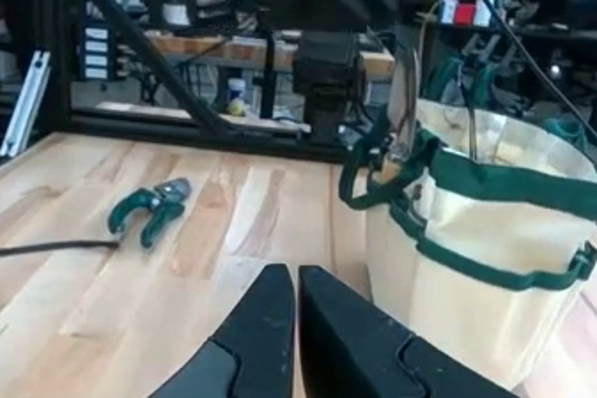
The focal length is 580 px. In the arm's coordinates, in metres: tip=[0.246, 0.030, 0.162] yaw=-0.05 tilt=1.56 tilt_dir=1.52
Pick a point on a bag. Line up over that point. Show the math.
Bag: at (493, 229)
Where the gripper would land: below the image
Error right in the image: about 0.109 m
Error up in the image: about 0.160 m
Image right, in the arm's axes = (cos(yaw), sin(yaw)) = (cos(-0.05), sin(-0.05)) = (0.999, -0.050)
Image up, in the arm's axes = (-sin(yaw), cos(yaw)) = (0.050, 0.999)
Move = error right * image right + error up * image up = 0.109 * (0.999, -0.050) + 0.160 * (0.050, 0.999) = (0.117, 0.154) m
New position = tip + move = (0.246, 0.030) + (0.117, 0.154) = (0.363, 0.184) m
Distance to move = sqrt(0.117^2 + 0.154^2) = 0.193 m
Lined up to begin with (within 0.02 m)? 0.193 >= 0.02, so no
